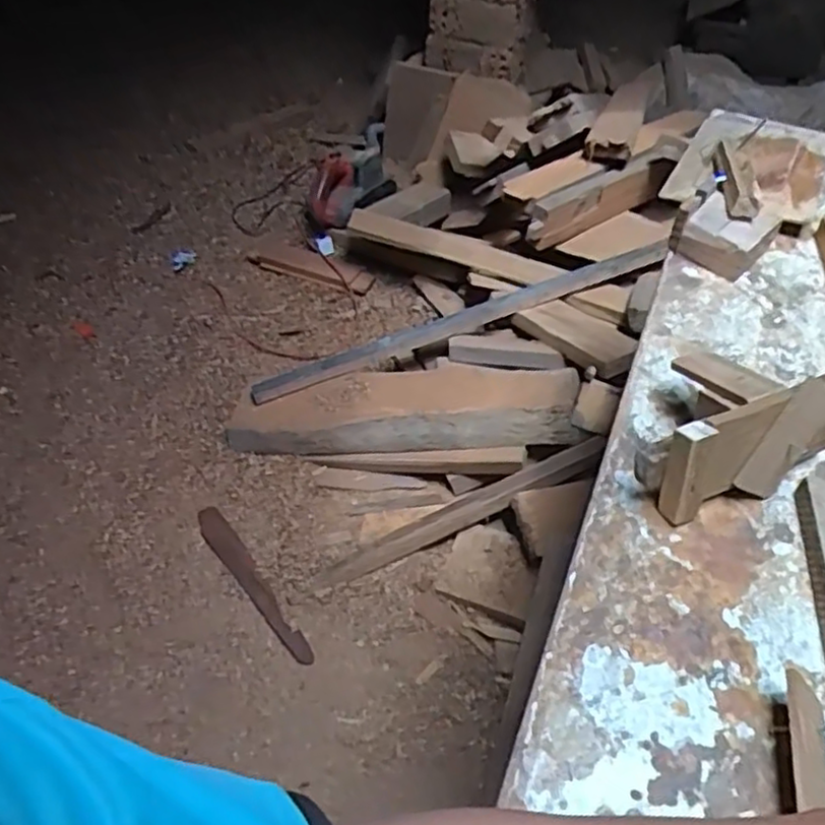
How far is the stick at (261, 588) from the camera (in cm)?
128.5
